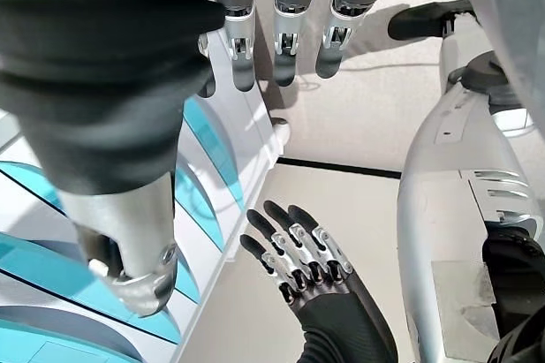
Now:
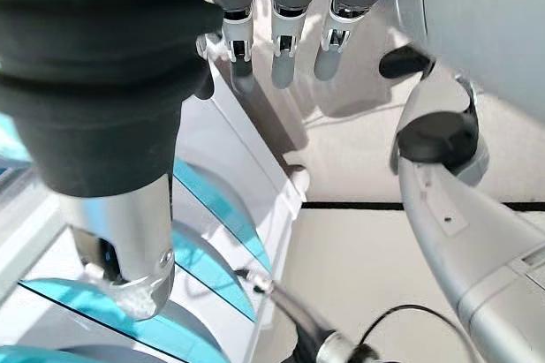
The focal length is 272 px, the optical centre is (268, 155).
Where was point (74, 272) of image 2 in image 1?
hidden
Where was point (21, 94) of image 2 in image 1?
on the gripper
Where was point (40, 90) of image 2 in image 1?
on the gripper
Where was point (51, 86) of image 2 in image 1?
on the gripper
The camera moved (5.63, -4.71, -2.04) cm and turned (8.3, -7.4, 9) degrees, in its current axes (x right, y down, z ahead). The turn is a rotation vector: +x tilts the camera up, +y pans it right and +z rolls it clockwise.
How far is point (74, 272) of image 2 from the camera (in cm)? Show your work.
Same point in image 1: hidden, so can't triangulate
Estimated depth ≈ 38.4 cm
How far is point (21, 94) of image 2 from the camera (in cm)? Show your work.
Same point in image 1: it moves with the camera, so can't triangulate
Estimated depth ≈ 4.8 cm
